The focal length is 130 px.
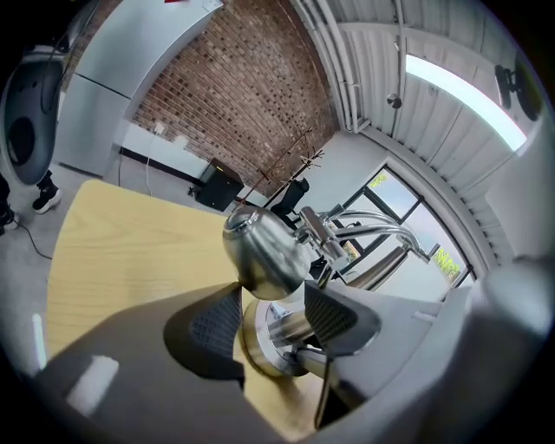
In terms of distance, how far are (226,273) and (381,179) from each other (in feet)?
9.879

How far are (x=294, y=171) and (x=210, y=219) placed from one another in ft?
8.844

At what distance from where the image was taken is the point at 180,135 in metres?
1.180

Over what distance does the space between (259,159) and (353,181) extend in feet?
5.624

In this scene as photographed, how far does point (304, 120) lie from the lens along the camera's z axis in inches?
72.96

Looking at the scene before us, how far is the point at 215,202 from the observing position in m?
1.605

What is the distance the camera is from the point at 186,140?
4.156ft

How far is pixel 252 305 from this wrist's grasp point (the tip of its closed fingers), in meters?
0.134

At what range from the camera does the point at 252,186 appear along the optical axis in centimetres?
242.3

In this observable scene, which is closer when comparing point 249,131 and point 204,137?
point 204,137

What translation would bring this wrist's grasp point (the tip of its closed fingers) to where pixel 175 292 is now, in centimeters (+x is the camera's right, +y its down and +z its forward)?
(-14.0, 4.4, 2.8)

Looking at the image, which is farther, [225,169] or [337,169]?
[337,169]

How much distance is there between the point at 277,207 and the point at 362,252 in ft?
5.717

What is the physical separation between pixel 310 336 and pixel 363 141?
314.2 cm

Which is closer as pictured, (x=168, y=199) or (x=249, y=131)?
(x=168, y=199)

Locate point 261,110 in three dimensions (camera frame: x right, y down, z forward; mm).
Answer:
(-167, -1461, 1443)

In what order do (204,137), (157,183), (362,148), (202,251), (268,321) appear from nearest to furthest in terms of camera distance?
(268,321) < (202,251) < (157,183) < (204,137) < (362,148)

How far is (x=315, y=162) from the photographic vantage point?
2560mm

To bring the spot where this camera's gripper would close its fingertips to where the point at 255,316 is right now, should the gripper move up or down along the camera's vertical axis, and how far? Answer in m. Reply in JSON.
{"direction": "down", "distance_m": 0.093}

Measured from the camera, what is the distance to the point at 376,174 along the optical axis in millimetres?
2121

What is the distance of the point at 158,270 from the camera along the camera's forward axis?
0.138 meters

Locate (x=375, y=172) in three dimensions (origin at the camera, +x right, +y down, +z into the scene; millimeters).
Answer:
(1913, -901, 2018)

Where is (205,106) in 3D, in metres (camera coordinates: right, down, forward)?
(-0.760, -1.274, 1.088)

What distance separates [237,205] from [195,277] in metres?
2.232

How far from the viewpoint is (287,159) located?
93.21 inches

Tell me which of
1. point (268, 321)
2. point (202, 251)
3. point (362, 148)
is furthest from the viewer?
point (362, 148)

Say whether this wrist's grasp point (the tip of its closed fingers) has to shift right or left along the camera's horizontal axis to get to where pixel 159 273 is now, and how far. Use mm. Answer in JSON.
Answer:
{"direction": "left", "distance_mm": 163}
